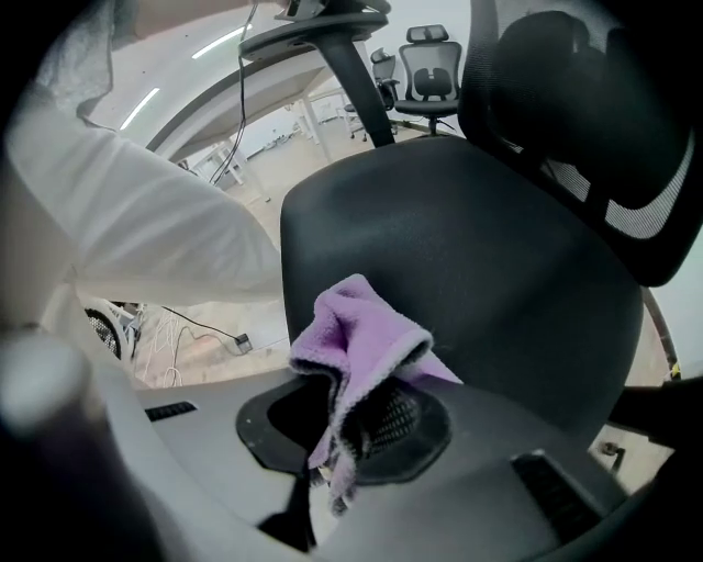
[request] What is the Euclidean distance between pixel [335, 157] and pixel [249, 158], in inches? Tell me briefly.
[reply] 137.1 inches or so.
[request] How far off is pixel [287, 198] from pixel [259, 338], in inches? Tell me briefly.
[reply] Estimated: 25.4 inches.
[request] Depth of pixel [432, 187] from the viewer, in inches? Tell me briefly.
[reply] Estimated at 7.9 inches.
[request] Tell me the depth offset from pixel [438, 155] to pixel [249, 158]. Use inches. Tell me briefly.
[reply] 121.1 inches.
